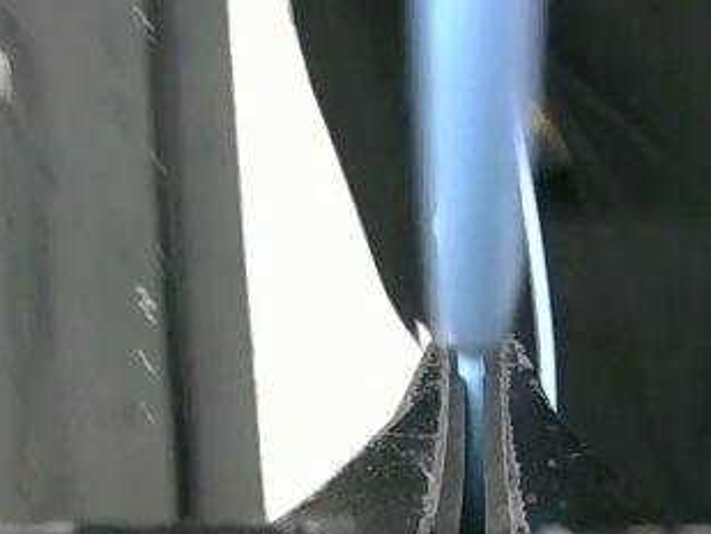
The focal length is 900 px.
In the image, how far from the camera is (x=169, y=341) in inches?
15.41

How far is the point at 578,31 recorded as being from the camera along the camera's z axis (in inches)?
12.89

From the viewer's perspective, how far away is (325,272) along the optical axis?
0.387 m

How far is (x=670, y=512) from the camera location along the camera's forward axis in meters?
0.265

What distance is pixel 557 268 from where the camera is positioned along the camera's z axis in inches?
11.61

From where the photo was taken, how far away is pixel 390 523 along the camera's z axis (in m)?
0.079

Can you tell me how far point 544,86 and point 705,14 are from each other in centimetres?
7.1

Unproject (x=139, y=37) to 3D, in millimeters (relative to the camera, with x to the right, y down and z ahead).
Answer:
(-90, -97, 396)

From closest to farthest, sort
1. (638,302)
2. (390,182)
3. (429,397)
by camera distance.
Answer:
(429,397) → (638,302) → (390,182)

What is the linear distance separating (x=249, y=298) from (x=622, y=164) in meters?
0.166

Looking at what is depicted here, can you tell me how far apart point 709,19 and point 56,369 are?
0.973ft

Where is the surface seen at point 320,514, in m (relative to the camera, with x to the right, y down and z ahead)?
(-0.003, 0.022, 0.081)

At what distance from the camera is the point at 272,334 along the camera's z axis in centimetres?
38.7

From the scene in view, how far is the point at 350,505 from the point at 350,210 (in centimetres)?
30.6

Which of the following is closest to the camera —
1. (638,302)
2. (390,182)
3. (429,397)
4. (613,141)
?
(429,397)

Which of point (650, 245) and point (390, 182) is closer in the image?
point (650, 245)

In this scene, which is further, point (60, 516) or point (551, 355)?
point (60, 516)

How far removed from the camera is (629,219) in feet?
0.964

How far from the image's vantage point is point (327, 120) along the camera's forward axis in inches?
14.62

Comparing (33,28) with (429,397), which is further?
(33,28)

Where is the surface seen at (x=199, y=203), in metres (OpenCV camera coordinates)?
(-0.065, -0.027, 0.394)

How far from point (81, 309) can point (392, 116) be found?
0.496ft

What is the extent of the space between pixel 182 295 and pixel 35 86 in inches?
4.18
